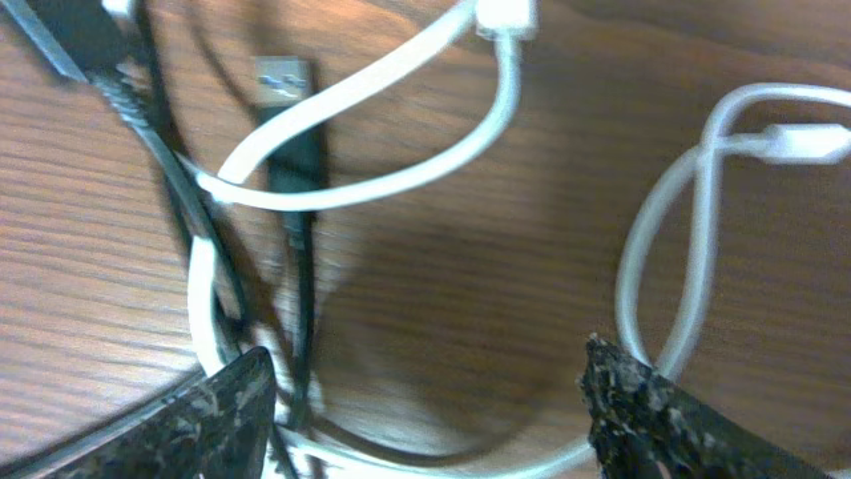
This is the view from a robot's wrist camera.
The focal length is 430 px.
Is the small white connector located at (799, 144) sitting left or right of the fingertips? Tell me briefly.
Should be right.

The small white connector located at (799, 144) — depth? Tell me briefly.
The depth is 0.119 m.

On the wrist camera, does the arm need to shift up or down to be pointed dead at the small white connector located at (799, 144)? Tell me briefly.
Camera frame says up.

